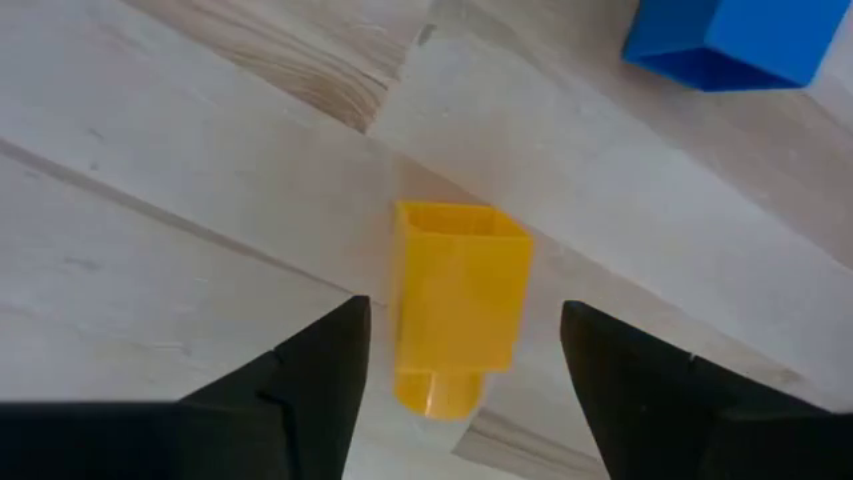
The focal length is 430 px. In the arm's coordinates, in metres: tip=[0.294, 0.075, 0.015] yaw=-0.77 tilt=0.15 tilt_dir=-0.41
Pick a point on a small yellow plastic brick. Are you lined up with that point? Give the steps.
Small yellow plastic brick: pixel (463, 248)
Where the gripper would land: (469, 315)
Error right in the image ≈ -0.003 m
Error up in the image ≈ 0.018 m
Image right, in the arm's axes = (cos(yaw), sin(yaw)) = (cos(-0.77), sin(-0.77)) = (0.718, -0.696)
Image up, in the arm's axes = (-sin(yaw), cos(yaw)) = (0.696, 0.718)
Move = error right × image right + error up × image up = -0.003 × (0.718, -0.696) + 0.018 × (0.696, 0.718) = (0.010, 0.015) m
Target = tip + move = (0.294, 0.075) + (0.010, 0.015) = (0.304, 0.090) m
Length of the move = √(0.010² + 0.015²) = 0.018 m
Lined up (within 0.02 m)? 0.018 < 0.02, so yes
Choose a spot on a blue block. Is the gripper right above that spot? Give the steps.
Blue block: pixel (727, 46)
Where the gripper would land: (469, 315)
Error right in the image ≈ 0.056 m
Error up in the image ≈ 0.064 m
Image right, in the arm's axes = (cos(yaw), sin(yaw)) = (cos(-0.77), sin(-0.77)) = (0.718, -0.696)
Image up, in the arm's axes = (-sin(yaw), cos(yaw)) = (0.696, 0.718)
Move = error right × image right + error up × image up = 0.056 × (0.718, -0.696) + 0.064 × (0.696, 0.718) = (0.085, 0.007) m
Target = tip + move = (0.294, 0.075) + (0.085, 0.007) = (0.379, 0.082) m
Length of the move = √(0.085² + 0.007²) = 0.085 m
Lined up (within 0.02 m)? 0.085 ≥ 0.02, so no
